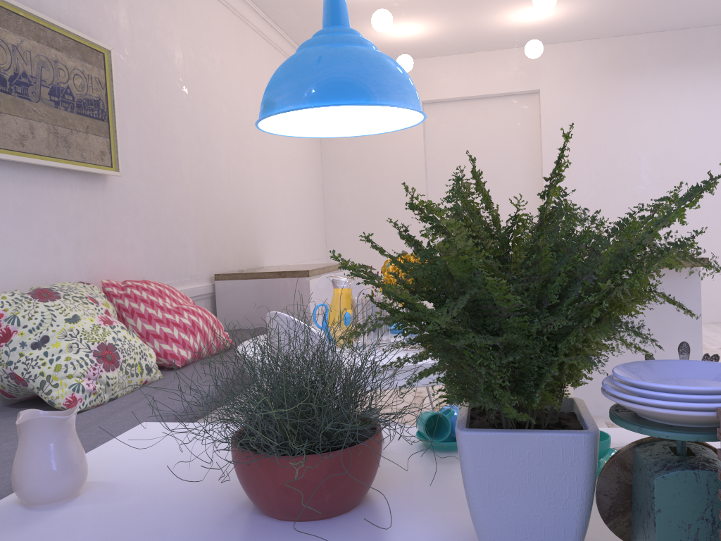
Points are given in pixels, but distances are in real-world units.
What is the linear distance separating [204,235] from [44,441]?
3.19 metres

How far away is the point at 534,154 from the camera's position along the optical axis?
263 inches

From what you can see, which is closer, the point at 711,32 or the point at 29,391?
the point at 29,391

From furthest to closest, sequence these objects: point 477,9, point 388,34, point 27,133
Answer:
point 388,34, point 477,9, point 27,133

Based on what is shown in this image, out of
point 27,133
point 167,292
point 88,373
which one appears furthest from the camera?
point 167,292

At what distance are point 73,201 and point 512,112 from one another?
503 cm

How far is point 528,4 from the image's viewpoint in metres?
5.29

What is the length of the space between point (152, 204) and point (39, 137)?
976 millimetres

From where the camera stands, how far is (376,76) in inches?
72.9

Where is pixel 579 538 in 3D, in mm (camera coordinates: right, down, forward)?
(255, 313, 730)

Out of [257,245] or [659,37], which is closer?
[257,245]

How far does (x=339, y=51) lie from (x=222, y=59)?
292cm

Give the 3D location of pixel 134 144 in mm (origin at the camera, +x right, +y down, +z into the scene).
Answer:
(-1210, -674, 3348)

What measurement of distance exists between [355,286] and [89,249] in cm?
137

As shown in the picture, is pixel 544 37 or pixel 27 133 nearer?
pixel 27 133

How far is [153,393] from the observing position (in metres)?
2.34

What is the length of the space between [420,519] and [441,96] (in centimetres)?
626

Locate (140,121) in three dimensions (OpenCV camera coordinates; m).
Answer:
(-1.20, -0.81, 3.41)

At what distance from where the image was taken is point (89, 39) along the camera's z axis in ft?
9.50

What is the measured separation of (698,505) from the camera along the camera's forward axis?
60 cm

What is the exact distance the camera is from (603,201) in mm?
6423

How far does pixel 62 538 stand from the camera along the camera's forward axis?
894 mm

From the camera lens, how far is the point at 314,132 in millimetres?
2327
